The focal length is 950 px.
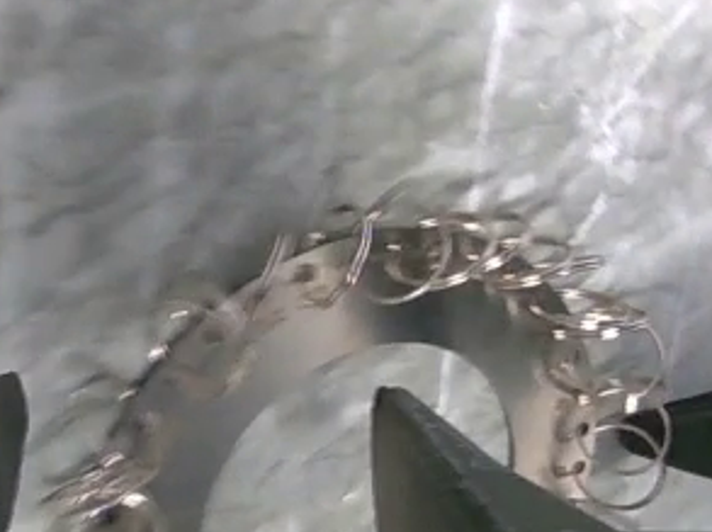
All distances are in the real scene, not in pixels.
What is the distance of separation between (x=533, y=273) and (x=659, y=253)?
41mm

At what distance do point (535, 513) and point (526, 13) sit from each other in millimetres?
143

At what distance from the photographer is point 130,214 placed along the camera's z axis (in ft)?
0.592

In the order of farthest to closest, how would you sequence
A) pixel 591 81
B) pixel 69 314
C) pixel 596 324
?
pixel 596 324 → pixel 591 81 → pixel 69 314

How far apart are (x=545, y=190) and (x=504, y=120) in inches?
0.88

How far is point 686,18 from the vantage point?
23.7 centimetres

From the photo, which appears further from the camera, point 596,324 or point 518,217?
point 596,324

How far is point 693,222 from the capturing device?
26.0 centimetres

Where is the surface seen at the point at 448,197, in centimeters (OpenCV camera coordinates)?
(2.0, -1.5, 21.7)

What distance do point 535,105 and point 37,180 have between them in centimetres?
11.3

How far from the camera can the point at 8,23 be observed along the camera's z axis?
6.25 inches

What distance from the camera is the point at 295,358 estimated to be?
0.210 meters

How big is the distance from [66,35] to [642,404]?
18.6 centimetres

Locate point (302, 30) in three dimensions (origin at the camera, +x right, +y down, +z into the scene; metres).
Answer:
(-0.011, -0.046, 0.187)

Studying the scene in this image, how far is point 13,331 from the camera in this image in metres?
0.175

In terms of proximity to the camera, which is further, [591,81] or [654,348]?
[654,348]

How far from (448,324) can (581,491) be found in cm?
7.7

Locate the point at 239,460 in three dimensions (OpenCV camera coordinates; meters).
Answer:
(-0.026, 0.044, 0.211)

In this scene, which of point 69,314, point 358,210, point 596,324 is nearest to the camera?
point 69,314

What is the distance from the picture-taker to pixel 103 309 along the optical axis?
183 millimetres

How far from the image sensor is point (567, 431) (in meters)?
0.260

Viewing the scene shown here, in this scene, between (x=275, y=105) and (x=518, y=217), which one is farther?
(x=518, y=217)

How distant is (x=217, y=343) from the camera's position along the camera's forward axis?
0.198 meters
